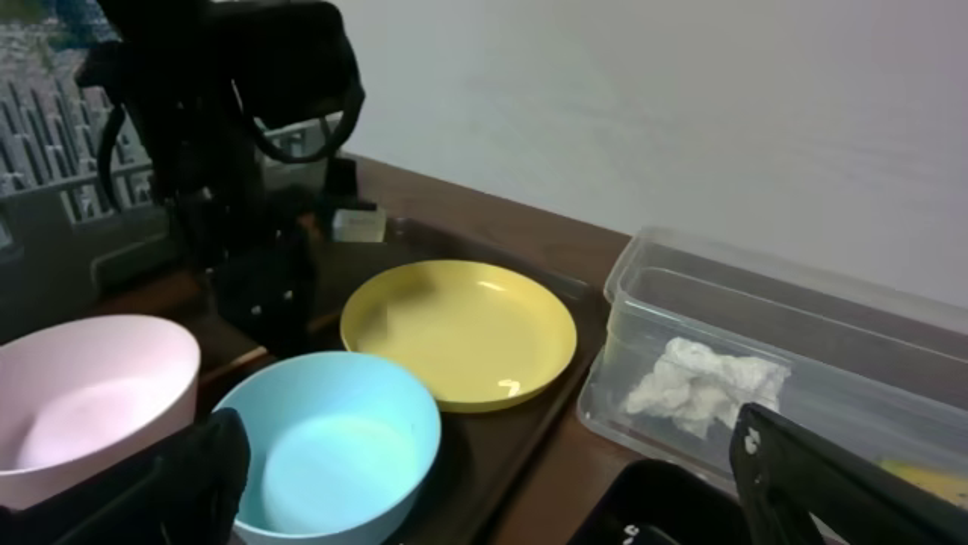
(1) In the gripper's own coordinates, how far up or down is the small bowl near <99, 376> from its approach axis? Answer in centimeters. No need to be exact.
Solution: down by 12
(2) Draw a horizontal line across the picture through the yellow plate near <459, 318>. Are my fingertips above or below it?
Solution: Below
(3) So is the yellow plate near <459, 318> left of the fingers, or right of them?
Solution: left
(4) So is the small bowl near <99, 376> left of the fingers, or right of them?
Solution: left
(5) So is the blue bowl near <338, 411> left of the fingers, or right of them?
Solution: left
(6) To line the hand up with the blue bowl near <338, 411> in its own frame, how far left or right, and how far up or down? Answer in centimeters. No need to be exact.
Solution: left by 9 and down by 14
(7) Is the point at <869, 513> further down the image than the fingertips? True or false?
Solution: True
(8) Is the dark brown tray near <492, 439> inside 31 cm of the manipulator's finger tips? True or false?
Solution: True
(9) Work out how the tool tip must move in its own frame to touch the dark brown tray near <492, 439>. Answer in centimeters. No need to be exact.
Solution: right by 1, down by 16 and forward by 17
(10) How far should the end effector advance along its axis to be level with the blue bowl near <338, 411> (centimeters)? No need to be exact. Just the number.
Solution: 17
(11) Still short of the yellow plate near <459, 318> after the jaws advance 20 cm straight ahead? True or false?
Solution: True
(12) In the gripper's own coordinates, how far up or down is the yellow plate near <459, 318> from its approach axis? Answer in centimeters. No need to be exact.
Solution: down by 14
